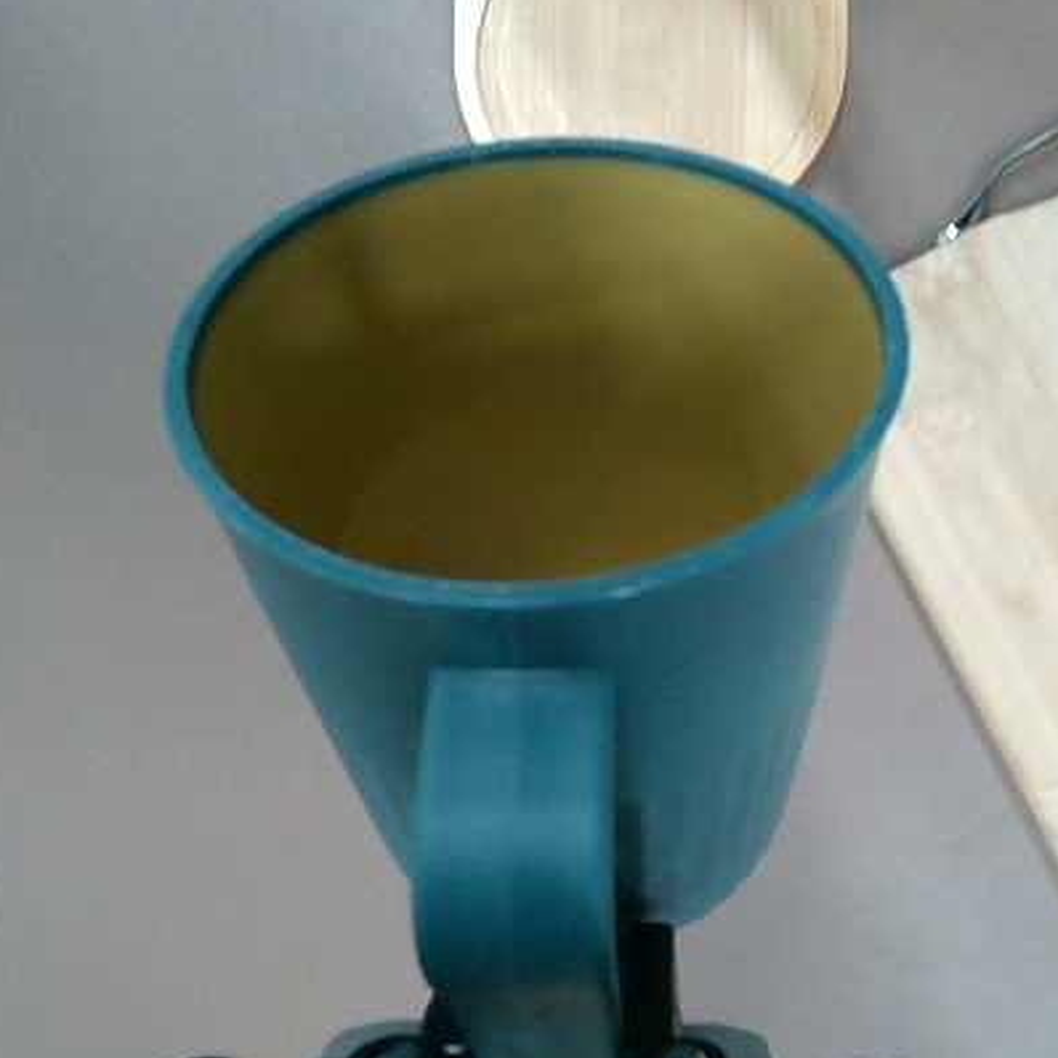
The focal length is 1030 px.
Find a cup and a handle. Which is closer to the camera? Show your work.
Cup: at (532, 410), depth ≈ 16.3 cm
Handle: at (509, 862), depth ≈ 9.1 cm
Comparison: 9.1 < 16.3
Answer: handle
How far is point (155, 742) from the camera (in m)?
0.380
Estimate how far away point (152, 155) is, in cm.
37.7
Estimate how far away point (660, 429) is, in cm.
16.1
